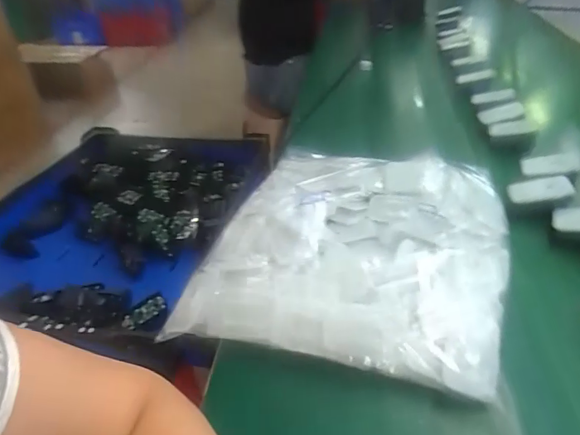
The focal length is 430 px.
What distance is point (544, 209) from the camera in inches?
19.54

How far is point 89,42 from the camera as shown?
210.8cm

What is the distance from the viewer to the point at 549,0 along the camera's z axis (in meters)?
0.948

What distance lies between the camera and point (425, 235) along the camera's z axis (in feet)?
1.431

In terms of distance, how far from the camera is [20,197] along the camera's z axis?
82.2 cm

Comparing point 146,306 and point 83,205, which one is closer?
point 146,306

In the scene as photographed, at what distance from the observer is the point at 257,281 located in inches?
16.02

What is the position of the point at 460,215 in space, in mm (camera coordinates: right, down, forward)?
(176, -2, 437)

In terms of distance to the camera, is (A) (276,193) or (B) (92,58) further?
(B) (92,58)

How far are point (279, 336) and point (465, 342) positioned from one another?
15.5 cm

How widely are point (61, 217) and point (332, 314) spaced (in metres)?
0.659

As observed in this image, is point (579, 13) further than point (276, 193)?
Yes

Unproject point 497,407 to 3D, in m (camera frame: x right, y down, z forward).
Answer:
(0.155, 0.142, 0.316)

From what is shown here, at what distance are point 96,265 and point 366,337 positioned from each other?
553 millimetres

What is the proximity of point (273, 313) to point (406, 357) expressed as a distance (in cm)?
11.9

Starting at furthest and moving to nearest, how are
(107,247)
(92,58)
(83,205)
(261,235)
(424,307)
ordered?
(92,58) → (83,205) → (107,247) → (261,235) → (424,307)

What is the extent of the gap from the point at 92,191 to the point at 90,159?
7.4 cm

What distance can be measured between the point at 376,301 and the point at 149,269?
1.560ft

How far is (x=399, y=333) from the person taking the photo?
354mm

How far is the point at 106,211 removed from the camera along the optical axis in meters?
0.828

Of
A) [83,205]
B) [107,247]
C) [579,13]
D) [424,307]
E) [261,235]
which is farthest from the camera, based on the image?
[579,13]

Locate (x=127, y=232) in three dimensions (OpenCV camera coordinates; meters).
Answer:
(-0.290, 0.027, 0.779)

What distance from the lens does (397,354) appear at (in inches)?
13.63
